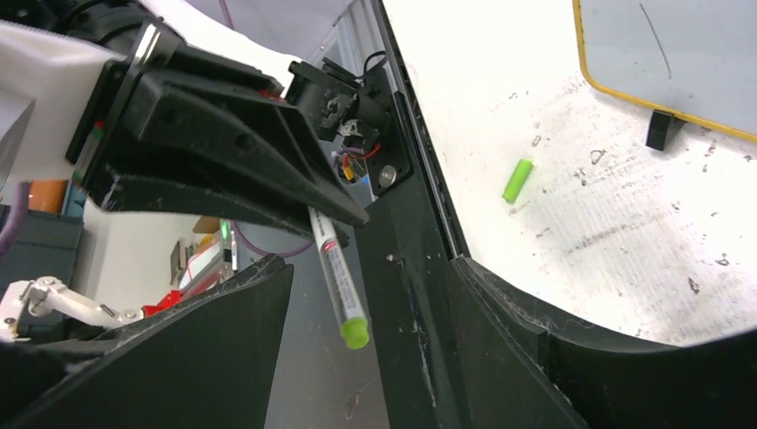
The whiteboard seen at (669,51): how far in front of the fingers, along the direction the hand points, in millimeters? I'd say 157 mm.
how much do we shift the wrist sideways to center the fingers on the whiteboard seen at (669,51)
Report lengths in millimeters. Should be 193 mm right.
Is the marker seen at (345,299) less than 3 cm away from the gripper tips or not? yes
